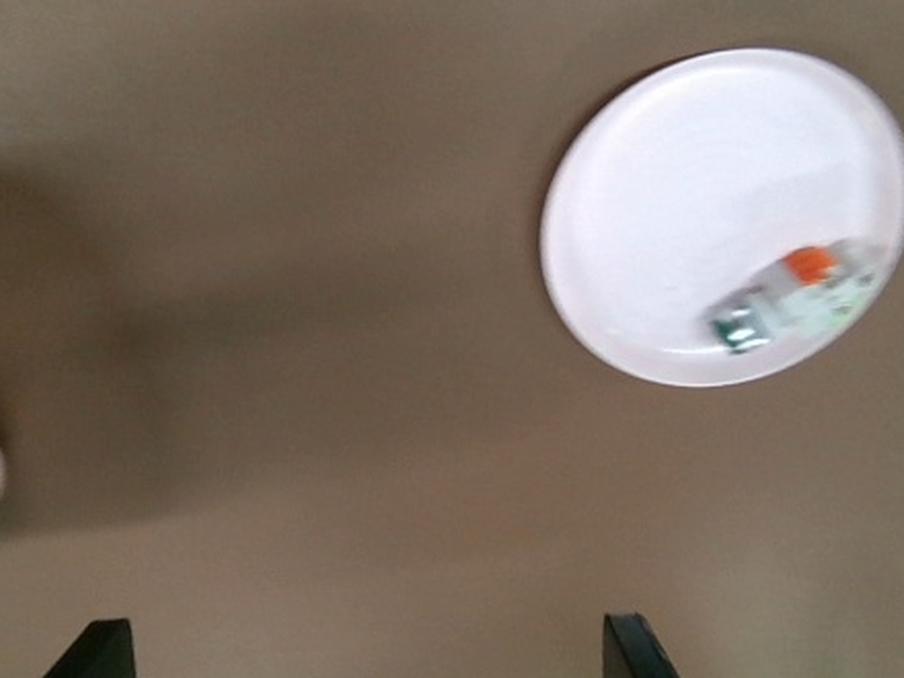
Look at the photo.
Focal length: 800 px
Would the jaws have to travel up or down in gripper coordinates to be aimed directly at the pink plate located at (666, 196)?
up

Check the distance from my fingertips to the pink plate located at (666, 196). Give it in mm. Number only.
330

